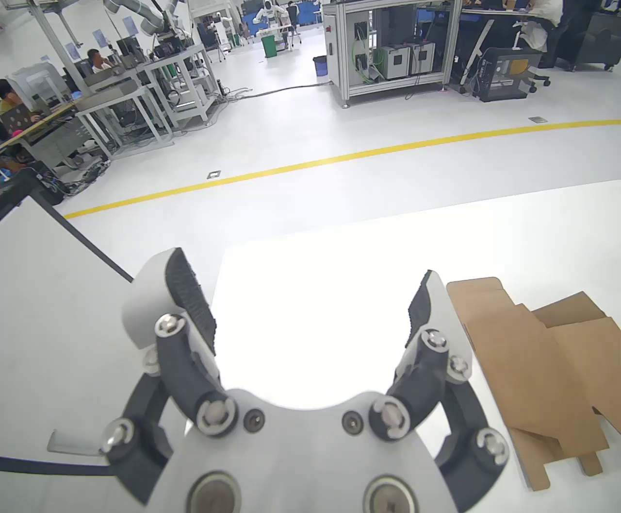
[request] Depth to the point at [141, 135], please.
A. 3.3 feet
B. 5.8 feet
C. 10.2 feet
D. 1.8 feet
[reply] C
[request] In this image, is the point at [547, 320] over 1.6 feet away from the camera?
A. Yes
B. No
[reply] B
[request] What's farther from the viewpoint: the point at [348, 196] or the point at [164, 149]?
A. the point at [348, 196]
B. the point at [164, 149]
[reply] B
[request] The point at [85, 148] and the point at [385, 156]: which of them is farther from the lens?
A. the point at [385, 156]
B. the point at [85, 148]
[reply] B
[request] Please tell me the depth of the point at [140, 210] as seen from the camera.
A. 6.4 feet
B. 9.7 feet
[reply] A
